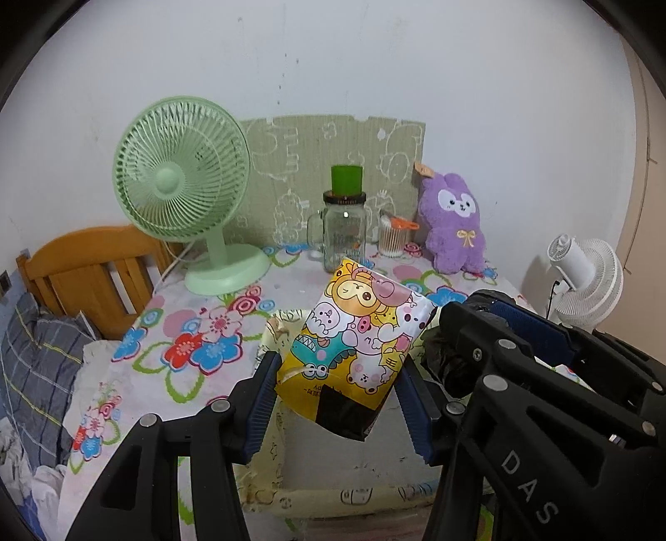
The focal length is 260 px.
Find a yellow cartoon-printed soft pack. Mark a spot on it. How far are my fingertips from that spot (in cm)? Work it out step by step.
Where the fingertips would meet: pixel (335, 357), depth ≈ 13.1 cm
Yellow cartoon-printed soft pack: pixel (357, 328), depth ≈ 10.8 cm
Ahead = object depth − fingertip depth = 10.8 − 13.1 = -2.3 cm
Right of the fingertips ≈ 1.0 cm
Down from the fingertips ≈ -1.9 cm
Distance = √(ahead² + right² + down²) = √((-2.3)² + 1.0² + (-1.9)²) = 3.1 cm
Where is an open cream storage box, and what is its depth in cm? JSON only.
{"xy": [354, 497], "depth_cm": 9.5}
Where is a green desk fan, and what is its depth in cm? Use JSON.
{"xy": [182, 175], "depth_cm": 25.4}
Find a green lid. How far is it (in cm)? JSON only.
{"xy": [347, 181], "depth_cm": 37.7}
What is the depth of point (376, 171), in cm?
49.2
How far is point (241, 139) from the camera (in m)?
0.267
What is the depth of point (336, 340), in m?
0.107
